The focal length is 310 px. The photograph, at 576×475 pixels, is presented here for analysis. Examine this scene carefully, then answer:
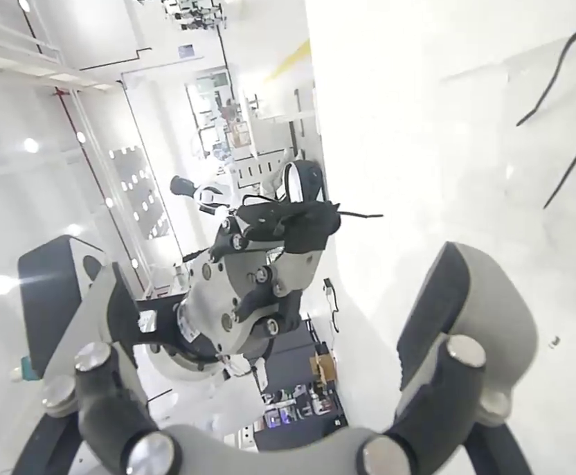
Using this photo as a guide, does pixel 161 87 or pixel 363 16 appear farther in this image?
pixel 161 87

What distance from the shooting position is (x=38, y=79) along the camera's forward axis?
5496 mm

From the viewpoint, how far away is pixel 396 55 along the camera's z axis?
1.020ft

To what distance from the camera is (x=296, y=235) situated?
0.553ft

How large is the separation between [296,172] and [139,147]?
484.7 cm

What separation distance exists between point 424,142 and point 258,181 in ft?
11.327

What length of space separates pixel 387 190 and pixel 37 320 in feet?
1.178

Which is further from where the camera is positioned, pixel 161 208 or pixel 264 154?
pixel 161 208

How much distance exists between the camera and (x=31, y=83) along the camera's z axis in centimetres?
534.8

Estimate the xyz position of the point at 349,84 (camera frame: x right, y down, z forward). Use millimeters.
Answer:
(83, -209, 430)

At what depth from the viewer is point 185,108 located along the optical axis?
629.6 cm

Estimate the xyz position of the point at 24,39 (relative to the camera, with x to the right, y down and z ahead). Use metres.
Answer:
(-4.541, -3.390, 5.119)

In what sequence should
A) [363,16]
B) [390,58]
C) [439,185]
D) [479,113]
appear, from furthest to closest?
[363,16] > [390,58] > [439,185] > [479,113]

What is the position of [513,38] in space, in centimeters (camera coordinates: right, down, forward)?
(13.3, -11.8, 19.4)

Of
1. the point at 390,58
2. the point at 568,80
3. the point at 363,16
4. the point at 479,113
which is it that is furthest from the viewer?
the point at 363,16

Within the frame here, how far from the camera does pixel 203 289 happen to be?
0.680 ft

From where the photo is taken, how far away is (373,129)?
1.284 ft

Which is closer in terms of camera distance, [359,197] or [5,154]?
[359,197]

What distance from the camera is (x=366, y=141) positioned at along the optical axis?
41.6 centimetres

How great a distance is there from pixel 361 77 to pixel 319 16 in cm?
17.2

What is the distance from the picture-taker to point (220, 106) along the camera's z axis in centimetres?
609.8

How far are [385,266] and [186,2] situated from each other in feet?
22.134

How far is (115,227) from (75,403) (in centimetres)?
744.6
